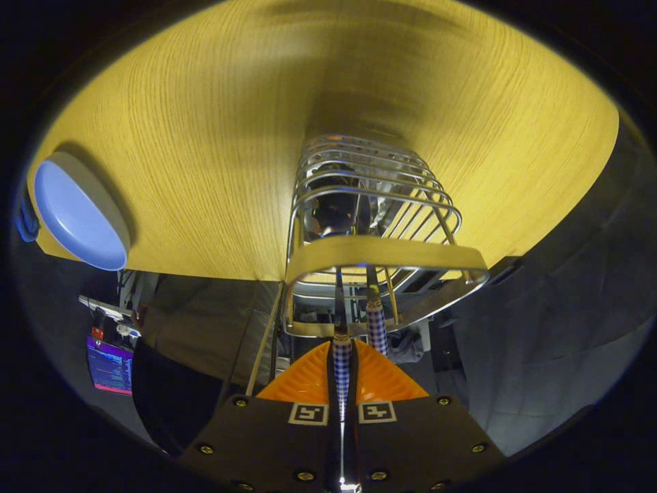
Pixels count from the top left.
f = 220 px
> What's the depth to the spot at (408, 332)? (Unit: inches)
33.3
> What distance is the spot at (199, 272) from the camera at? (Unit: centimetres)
29.9
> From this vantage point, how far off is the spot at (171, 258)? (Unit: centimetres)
26.1
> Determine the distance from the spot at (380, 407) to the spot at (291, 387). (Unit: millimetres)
41
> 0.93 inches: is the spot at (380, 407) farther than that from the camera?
Yes
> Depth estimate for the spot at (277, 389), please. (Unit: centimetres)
7.7
